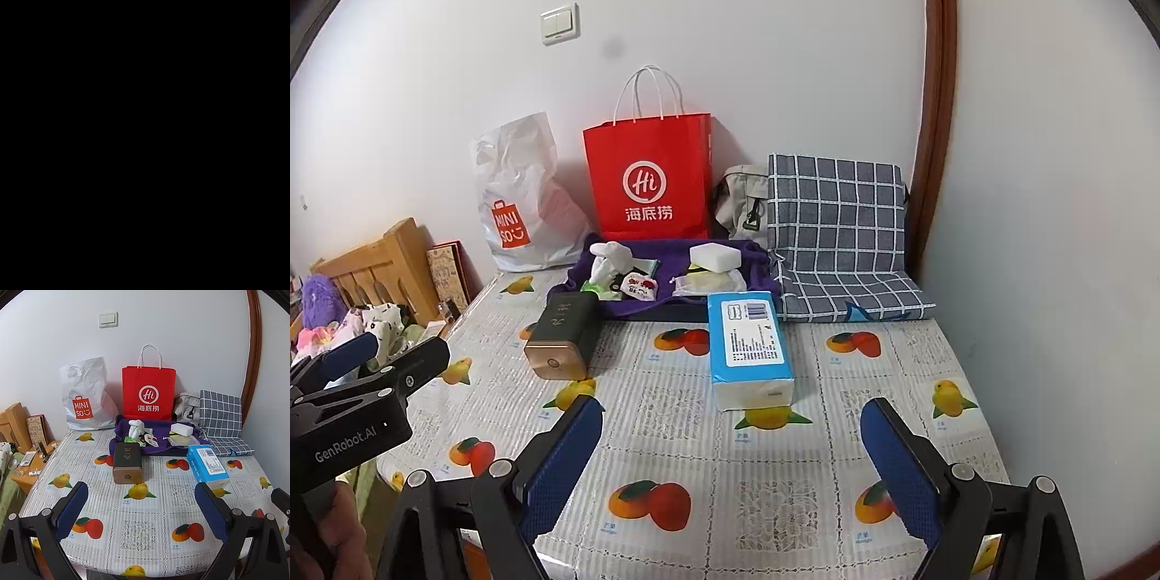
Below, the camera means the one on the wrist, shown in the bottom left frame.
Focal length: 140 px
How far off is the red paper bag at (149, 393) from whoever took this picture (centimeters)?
About 58.0 centimeters.

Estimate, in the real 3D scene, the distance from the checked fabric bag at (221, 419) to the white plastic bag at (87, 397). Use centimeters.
Roughly 59.9 centimeters.

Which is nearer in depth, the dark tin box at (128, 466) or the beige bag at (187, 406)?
The nearer one is the dark tin box.

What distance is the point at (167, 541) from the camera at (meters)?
Maybe 0.238 meters.

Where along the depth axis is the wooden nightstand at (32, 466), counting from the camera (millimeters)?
The depth is 597 millimeters.

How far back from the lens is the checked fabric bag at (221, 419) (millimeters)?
Looks like 577 millimeters.

